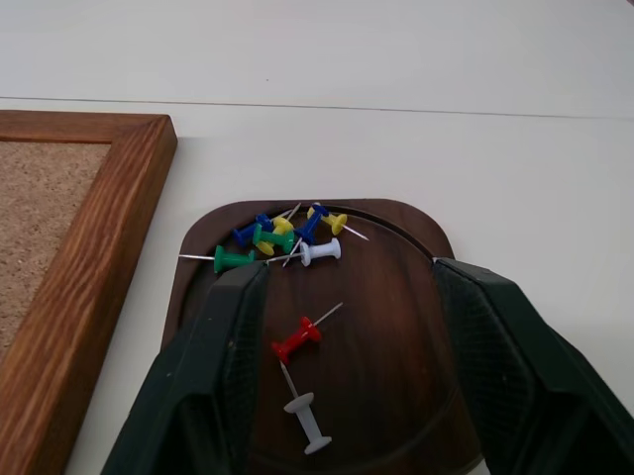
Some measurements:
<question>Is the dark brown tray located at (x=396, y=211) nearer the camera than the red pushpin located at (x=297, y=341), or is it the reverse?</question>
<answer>The red pushpin</answer>
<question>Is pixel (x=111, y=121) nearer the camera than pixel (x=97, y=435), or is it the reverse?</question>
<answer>Pixel (x=97, y=435)</answer>
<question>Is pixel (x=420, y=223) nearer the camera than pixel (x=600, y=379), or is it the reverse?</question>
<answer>Pixel (x=600, y=379)</answer>
